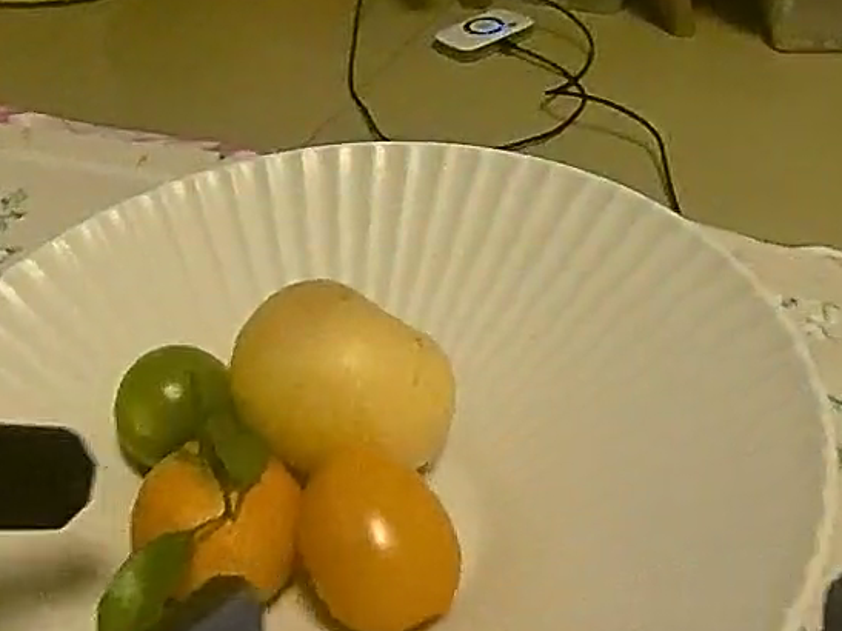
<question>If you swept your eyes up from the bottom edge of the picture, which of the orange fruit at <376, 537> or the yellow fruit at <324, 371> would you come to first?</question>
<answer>the orange fruit</answer>
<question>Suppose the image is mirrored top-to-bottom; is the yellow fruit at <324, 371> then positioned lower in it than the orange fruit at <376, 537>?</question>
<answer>yes</answer>
